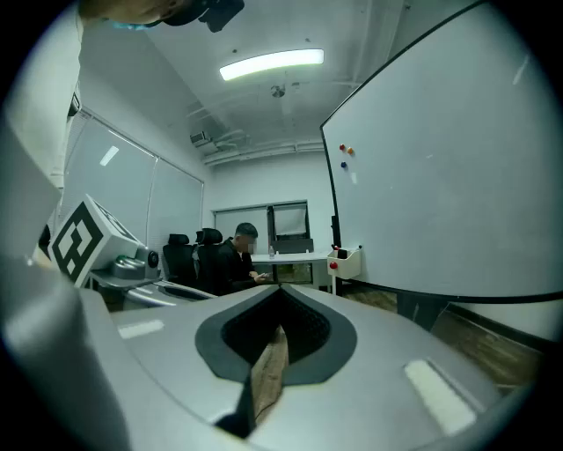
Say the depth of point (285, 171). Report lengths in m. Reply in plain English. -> Estimated at 2.59m.
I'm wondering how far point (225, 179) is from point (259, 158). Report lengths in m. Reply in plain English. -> Best guess: 0.89m.
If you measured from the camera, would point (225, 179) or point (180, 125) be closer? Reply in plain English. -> Point (180, 125) sits closer.
